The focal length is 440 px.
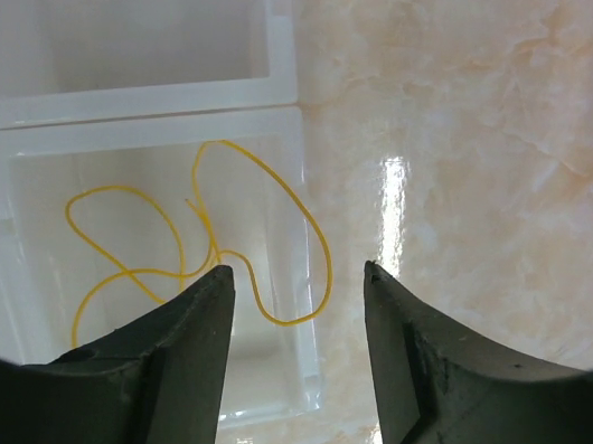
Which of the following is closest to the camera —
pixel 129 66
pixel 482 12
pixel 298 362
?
pixel 298 362

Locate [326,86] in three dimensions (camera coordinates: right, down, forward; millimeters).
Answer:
(17, -77, 248)

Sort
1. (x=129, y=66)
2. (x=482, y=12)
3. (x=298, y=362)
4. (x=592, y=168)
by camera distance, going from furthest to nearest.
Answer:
(x=592, y=168)
(x=482, y=12)
(x=129, y=66)
(x=298, y=362)

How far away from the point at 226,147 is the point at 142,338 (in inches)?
6.81

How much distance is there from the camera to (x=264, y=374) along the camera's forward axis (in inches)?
10.55

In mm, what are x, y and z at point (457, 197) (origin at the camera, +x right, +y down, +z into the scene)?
(102, -16, 279)

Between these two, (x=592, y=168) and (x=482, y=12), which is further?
(x=592, y=168)

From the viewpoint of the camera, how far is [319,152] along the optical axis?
257mm

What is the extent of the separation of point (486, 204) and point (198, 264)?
0.612 feet

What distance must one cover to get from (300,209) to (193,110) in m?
0.06

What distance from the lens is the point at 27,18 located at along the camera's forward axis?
0.18 m

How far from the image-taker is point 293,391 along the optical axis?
0.21 m

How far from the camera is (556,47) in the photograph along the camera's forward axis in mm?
266

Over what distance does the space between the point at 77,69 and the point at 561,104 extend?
11.25 inches

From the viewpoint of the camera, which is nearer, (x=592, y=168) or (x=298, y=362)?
(x=298, y=362)

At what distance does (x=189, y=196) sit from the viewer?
0.25 meters

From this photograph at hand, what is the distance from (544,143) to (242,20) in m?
0.20

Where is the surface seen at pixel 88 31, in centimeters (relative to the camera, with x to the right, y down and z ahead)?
(-10.5, -9.7, 21.9)

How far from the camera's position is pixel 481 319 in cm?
30.6

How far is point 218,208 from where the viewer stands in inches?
9.95

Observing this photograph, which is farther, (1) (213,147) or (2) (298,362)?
(1) (213,147)

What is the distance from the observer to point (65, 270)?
0.20m

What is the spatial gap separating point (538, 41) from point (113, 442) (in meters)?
0.30
